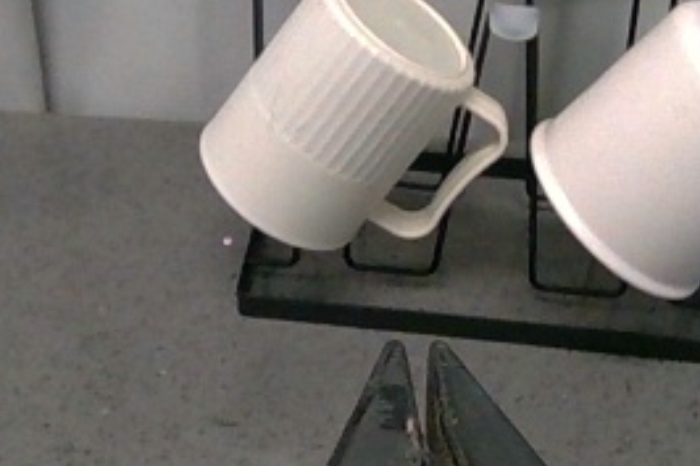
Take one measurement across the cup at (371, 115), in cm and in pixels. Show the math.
Real span ≈ 11.4 cm
Endpoints: (278, 238), (444, 20)
Apparent span = √((444 − 278)² + (238 − 20)²) = 274 px
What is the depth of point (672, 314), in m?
0.490
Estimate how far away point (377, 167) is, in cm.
42.1
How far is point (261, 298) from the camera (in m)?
0.488
